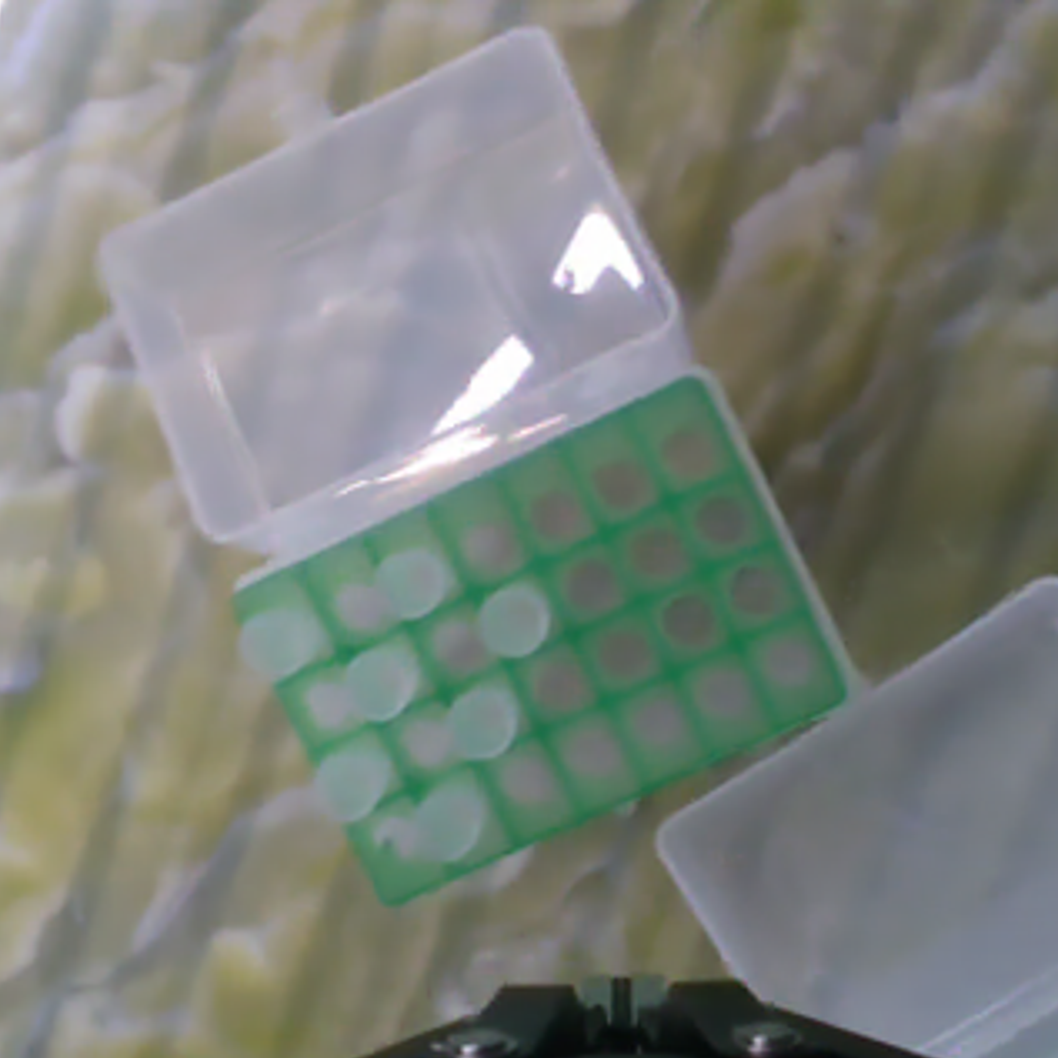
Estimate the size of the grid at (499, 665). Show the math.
Physical span ≈ 11.7 cm
Edges: (310, 755), (778, 534)
Span in pixels = √((778 − 310)² + (755 − 534)²) = 518 px
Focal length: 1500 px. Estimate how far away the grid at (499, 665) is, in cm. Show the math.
Depth = focal length × physical span / span in pixels = 1500 × 11.7 / 518 = 33.9 cm
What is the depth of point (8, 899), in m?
0.497
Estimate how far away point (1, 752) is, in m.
0.491
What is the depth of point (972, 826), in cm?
47.8
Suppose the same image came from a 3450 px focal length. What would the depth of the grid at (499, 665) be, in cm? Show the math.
Depth = focal length × physical span / span in pixels = 3450 × 11.7 / 518 = 77.9 cm
